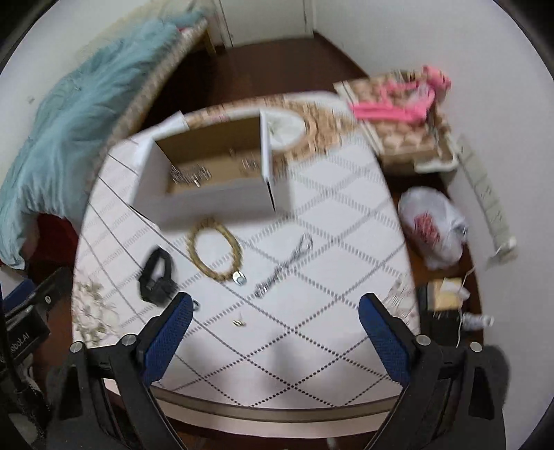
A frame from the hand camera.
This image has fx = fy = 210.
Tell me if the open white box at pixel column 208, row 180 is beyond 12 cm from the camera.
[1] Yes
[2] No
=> [1] Yes
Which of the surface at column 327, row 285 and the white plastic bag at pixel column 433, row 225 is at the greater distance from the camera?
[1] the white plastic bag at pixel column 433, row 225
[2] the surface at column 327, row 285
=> [1] the white plastic bag at pixel column 433, row 225
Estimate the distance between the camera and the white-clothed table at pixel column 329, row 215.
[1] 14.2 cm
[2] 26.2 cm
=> [2] 26.2 cm
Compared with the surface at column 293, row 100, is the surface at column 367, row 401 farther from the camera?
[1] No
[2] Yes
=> [1] No
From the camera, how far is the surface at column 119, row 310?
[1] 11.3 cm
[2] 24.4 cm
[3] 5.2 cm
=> [2] 24.4 cm
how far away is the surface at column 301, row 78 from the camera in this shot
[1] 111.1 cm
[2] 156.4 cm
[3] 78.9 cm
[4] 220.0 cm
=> [1] 111.1 cm
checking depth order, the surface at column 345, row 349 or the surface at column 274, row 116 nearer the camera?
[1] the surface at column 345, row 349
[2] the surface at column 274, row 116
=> [1] the surface at column 345, row 349
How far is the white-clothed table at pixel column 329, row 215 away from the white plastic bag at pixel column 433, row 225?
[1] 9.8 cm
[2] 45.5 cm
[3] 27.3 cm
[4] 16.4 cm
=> [2] 45.5 cm
